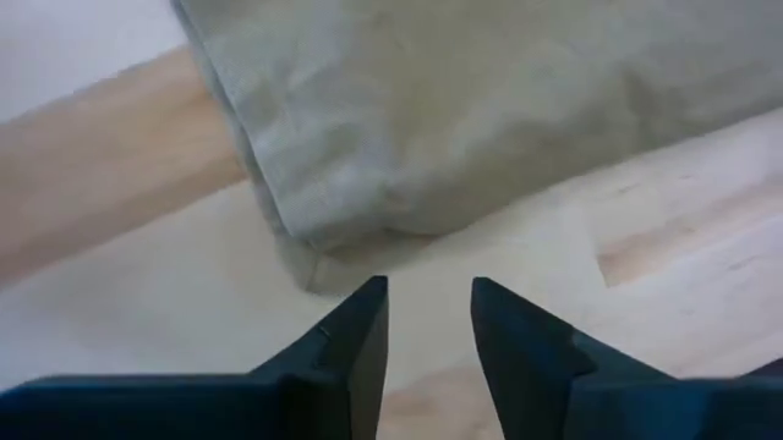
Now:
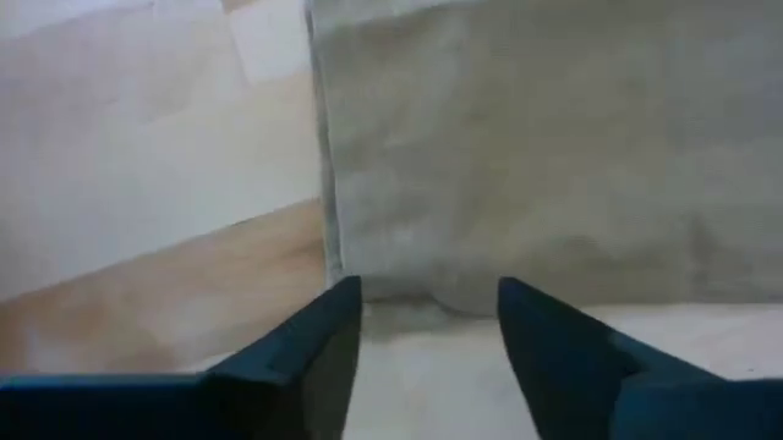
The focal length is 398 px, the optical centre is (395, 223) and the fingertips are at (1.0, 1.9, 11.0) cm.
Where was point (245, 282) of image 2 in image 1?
[151, 141]
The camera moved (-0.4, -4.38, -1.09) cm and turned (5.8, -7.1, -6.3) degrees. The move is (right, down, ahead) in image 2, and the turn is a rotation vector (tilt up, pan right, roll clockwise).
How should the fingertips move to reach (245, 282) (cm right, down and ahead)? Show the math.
Same point in image 1: (151, 141)
Lens distortion: small
Corrected for the turn = (151, 141) rotated by (-5.8, 7.1, 6.3) degrees = (225, 165)
Parallax in y = 165 − 282 = -117 px
Pixels from centre = 165 − 223 = -58 px
Depth = (focal length × move down − pixels from centre × move ahead) ÷ parallax = (398 × (-4.38) − (-58) × (-1.09)) ÷ (-117) = (-1743.24 − 63.22) ÷ (-117) = -1806.46 ÷ (-117) = 15.4 cm
Right of the camera = (x − centre x) × depth ÷ focal length = (245 − 395) × 15.4 ÷ 398 = -5.8 cm
Down from the camera = (y − centre y) × depth ÷ focal length = (282 − 223) × 15.4 ÷ 398 = 2.3 cm
Offset = (right, down, depth) − fingertips = (-5.8, 2.3, 15.4) − (1.0, 1.9, 11.0) = (-6.8, 0.4, 4.4) cm
If I closed now, would that point be between the fingertips? no
